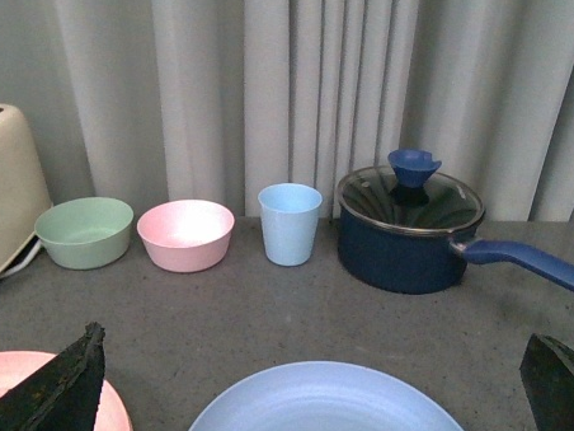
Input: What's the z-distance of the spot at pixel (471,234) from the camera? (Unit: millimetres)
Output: 556
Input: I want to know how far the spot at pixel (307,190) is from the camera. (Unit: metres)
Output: 0.634
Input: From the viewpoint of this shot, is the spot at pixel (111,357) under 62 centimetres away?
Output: Yes.
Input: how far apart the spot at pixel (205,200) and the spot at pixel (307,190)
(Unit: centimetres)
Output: 16.0
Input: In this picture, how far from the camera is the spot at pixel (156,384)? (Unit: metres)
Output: 0.444
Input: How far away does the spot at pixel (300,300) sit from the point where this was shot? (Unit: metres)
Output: 0.561
